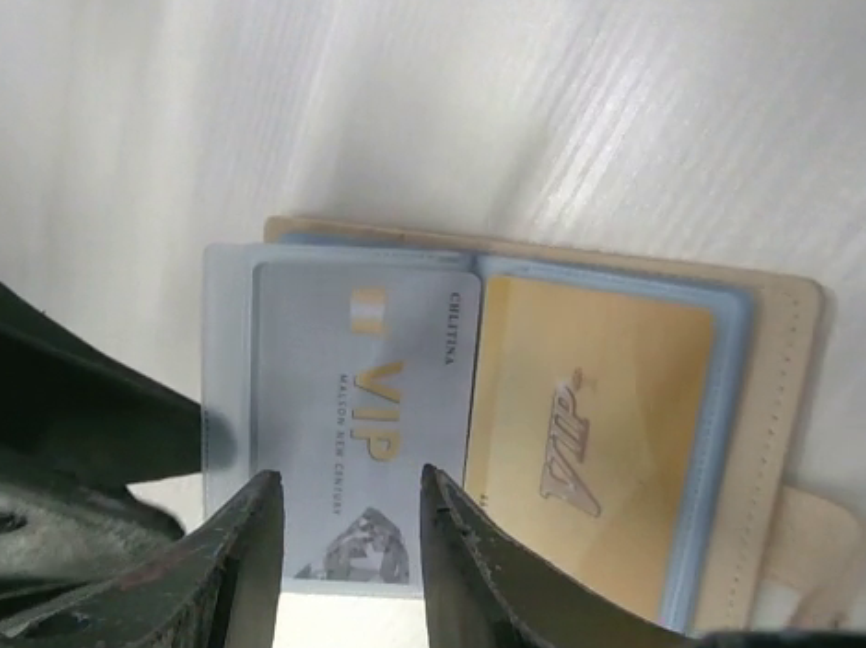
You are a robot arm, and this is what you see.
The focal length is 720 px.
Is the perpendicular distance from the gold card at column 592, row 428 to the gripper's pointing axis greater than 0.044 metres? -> Yes
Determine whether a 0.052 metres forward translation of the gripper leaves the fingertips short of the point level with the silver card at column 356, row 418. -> No
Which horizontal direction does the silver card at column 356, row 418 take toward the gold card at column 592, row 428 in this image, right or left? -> right
